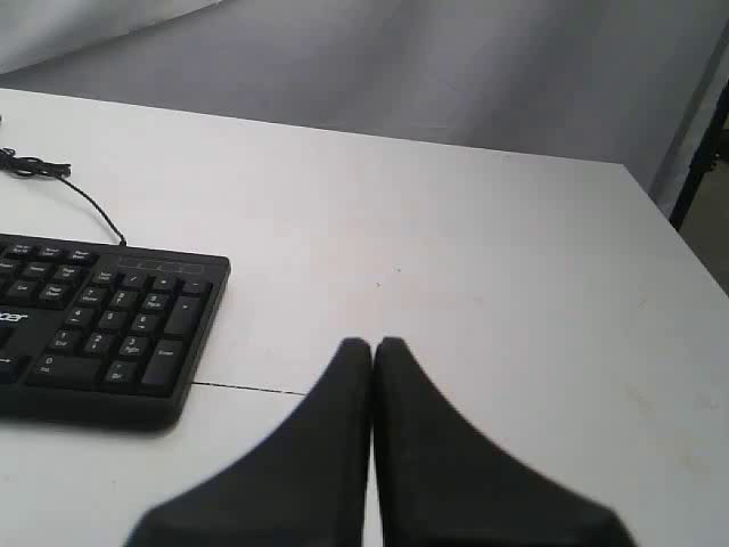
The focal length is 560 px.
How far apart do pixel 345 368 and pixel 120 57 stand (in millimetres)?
976

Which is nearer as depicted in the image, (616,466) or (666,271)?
(616,466)

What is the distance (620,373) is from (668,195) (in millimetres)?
794

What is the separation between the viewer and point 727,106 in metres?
0.94

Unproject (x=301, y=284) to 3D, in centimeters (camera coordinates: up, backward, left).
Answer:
(-2.6, -42.2, 4.7)

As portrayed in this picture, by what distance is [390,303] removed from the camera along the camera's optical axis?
1.366ft

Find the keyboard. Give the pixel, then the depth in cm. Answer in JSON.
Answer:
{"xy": [108, 331], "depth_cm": 32.6}

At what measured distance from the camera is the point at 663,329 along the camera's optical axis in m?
0.43

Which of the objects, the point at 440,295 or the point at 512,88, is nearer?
the point at 440,295

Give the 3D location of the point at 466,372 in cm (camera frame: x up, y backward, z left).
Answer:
(-8.0, -36.6, -6.7)

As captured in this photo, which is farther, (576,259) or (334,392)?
(576,259)

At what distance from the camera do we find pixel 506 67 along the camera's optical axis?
0.94 meters

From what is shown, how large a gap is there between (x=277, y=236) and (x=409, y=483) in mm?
420

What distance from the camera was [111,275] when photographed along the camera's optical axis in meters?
0.37

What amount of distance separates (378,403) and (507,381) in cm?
29.0

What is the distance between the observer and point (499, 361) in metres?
0.38

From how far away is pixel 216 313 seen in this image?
15.06 inches

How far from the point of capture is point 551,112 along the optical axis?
3.240 ft
